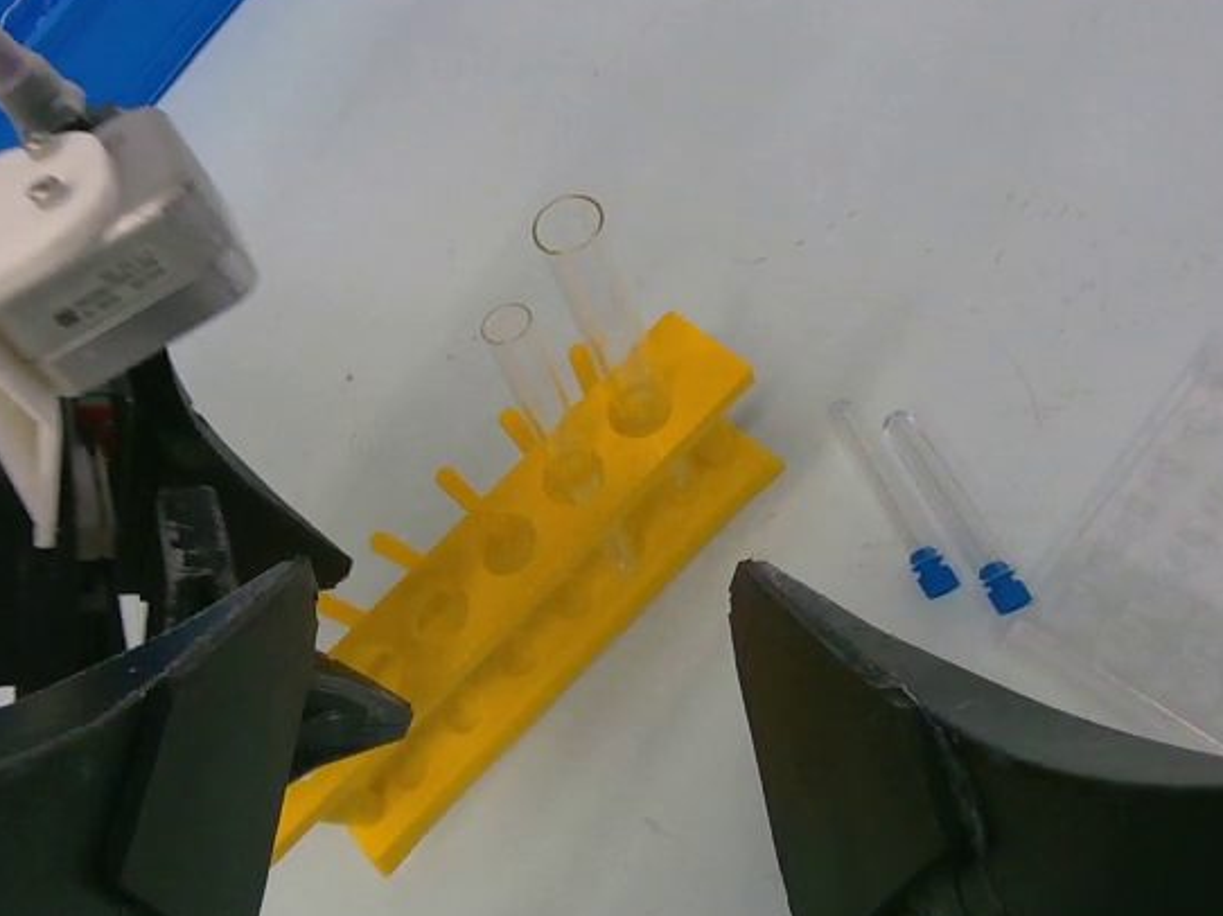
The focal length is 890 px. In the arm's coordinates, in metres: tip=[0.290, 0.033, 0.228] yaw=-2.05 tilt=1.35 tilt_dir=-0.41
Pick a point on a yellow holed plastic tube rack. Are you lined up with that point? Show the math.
Yellow holed plastic tube rack: at (497, 614)
Going straight down, the gripper lands at: (700, 756)
Error right in the picture ≈ -0.051 m
Error up in the picture ≈ 0.037 m
Picture right, in the arm's axes = (cos(yaw), sin(yaw)) = (cos(-2.05), sin(-2.05)) = (-0.461, -0.887)
Picture up, in the arm's axes = (-sin(yaw), cos(yaw)) = (0.887, -0.461)
Move = error right × picture right + error up × picture up = -0.051 × (-0.461, -0.887) + 0.037 × (0.887, -0.461) = (0.056, 0.028) m
Goal = tip + move = (0.290, 0.033) + (0.056, 0.028) = (0.346, 0.061) m
Distance to move = √(0.056² + 0.028²) = 0.063 m
Lined up (within 0.02 m)? 0.063 ≥ 0.02, so no
